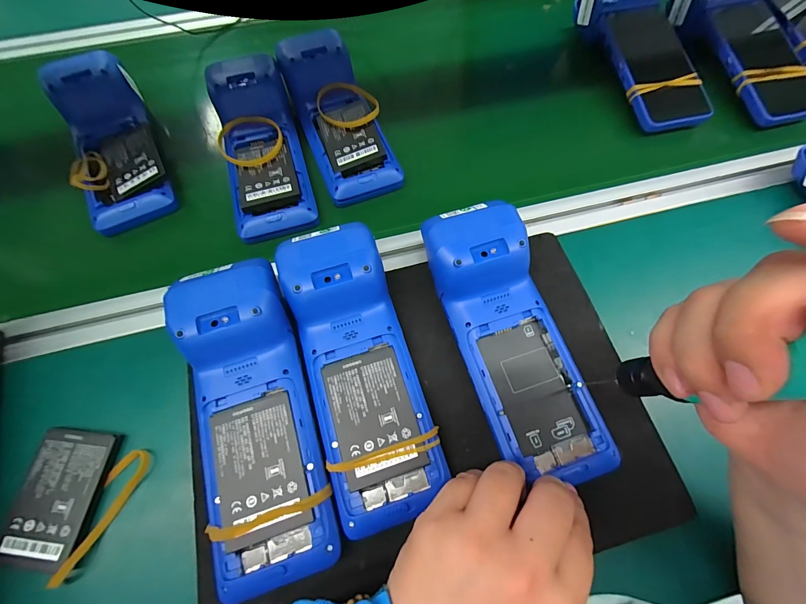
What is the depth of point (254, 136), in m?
0.343
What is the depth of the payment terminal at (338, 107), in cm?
38.9
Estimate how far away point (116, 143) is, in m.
0.350
